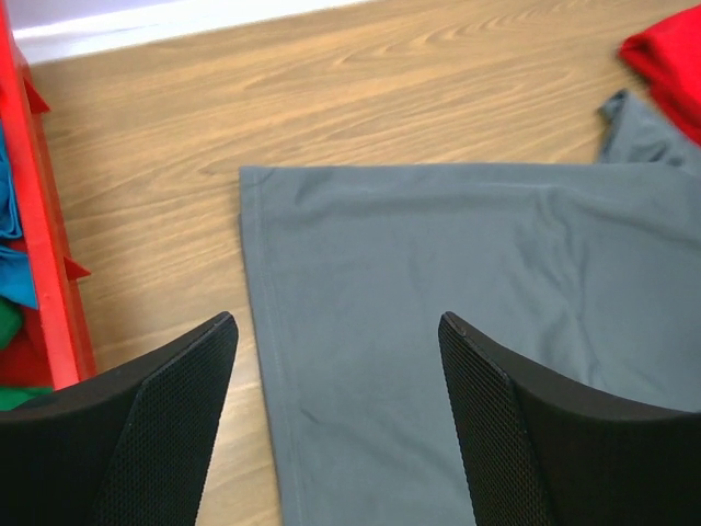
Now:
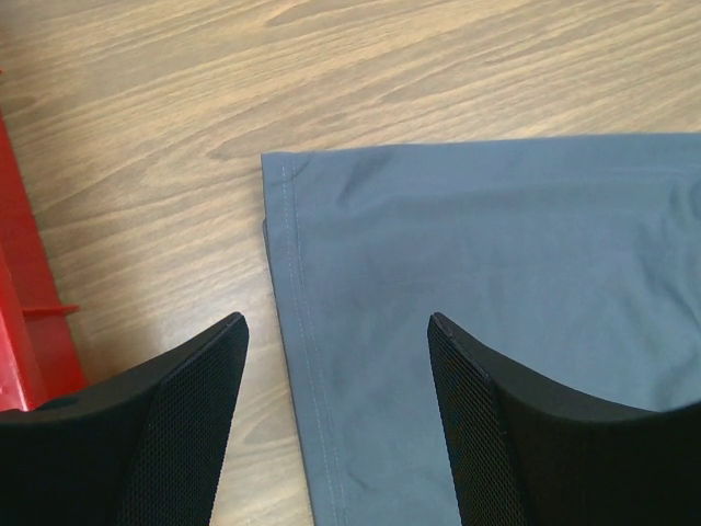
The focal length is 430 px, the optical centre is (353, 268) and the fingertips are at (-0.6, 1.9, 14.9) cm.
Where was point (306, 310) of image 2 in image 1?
[270, 280]
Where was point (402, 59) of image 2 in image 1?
[341, 112]
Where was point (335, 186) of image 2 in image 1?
[292, 191]
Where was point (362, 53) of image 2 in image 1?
[312, 107]
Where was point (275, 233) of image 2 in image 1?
[247, 222]
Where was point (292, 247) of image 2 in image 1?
[260, 233]
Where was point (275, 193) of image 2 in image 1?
[248, 193]
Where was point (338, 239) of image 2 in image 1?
[295, 228]
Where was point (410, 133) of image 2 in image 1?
[347, 160]
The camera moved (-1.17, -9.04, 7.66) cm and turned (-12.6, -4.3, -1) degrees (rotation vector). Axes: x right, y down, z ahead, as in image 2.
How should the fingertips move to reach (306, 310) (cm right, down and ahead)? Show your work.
Match in image 1: (270, 280)
Lens distortion: small
Without the rotation = (270, 280) rotated by (12.6, 4.3, 1) degrees = (303, 184)
Disparity in y = 184 − 310 = -126 px
Pixels from centre = 184 − 268 = -84 px
Depth = (focal length × move down − pixels from centre × move ahead) / disparity = (430 × (-9.04) − (-84) × 7.66) / (-126) = (-3887.2 − (-643.44)) / (-126) = -3243.76 / (-126) = 25.7 cm
Right of the camera = (x − centre x) × depth / focal length = (306 − 353) × 25.7 / 430 = -2.8 cm
Down from the camera = (y − centre y) × depth / focal length = (310 − 268) × 25.7 / 430 = 2.5 cm
From the fingertips = (right, down, depth) − fingertips = (-2.8, 2.5, 25.7) − (-0.6, 1.9, 14.9) = (-2.2, 0.6, 10.8) cm
Would closing now pinch that exact spot? no
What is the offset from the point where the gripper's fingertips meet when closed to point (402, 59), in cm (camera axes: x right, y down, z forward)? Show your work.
Match in image 1: (341, 112)
Lens distortion: small
Without the rotation = (341, 112) rotated by (12.6, 4.3, 1) degrees = (378, -7)
Disparity in y = -7 − 59 = -66 px
Pixels from centre = -7 − 268 = -275 px
Depth = (focal length × move down − pixels from centre × move ahead) / disparity = (430 × (-9.04) − (-275) × 7.66) / (-66) = (-3887.2 − (-2106.5)) / (-66) = -1780.7 / (-66) = 27.0 cm
Right of the camera = (x − centre x) × depth / focal length = (402 − 353) × 27.0 / 430 = 3.1 cm
Down from the camera = (y − centre y) × depth / focal length = (59 − 268) × 27.0 / 430 = -13.1 cm
From the fingertips = (right, down, depth) − fingertips = (3.1, -13.1, 27.0) − (-0.6, 1.9, 14.9) = (3.7, -15.0, 12.1) cm
Would closing now pinch that exact spot? no
